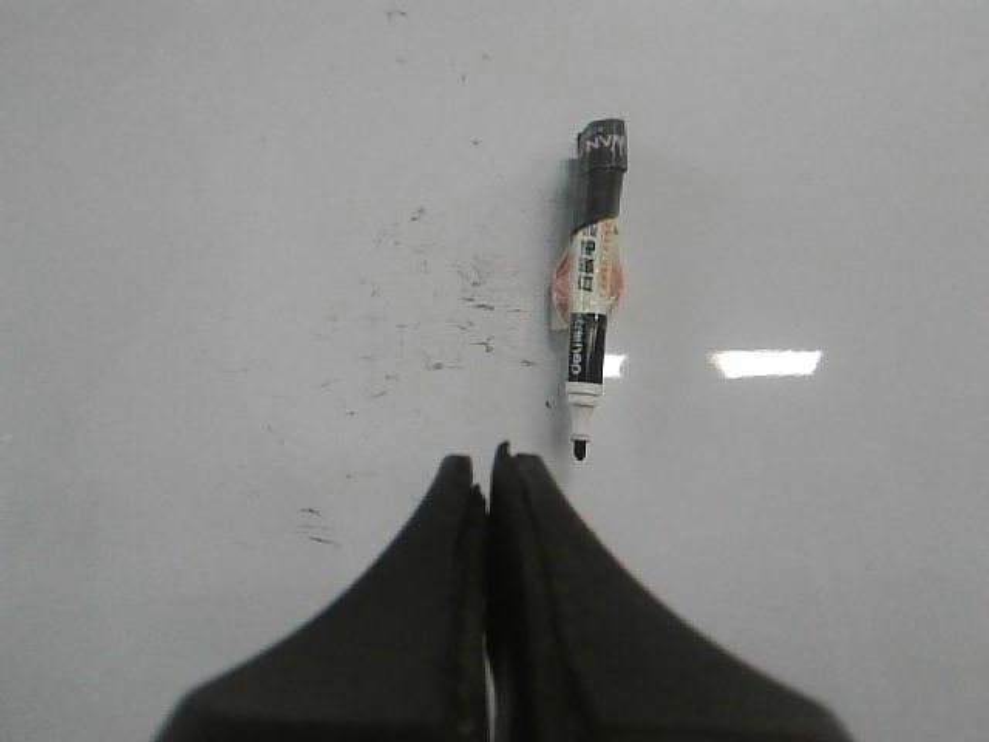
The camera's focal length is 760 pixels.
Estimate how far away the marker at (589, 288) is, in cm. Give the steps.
Actual size ≈ 13.9 cm
Opposite edges: (583, 458), (596, 121)
Size in pixels = √((596 - 583)² + (458 - 121)²) = 337 px
Depth = focal length · actual size / size in pixels = 760 · 13.9 / 337 = 31.3 cm
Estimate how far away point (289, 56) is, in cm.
35.0
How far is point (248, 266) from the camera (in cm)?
33.7
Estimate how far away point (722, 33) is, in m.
0.35
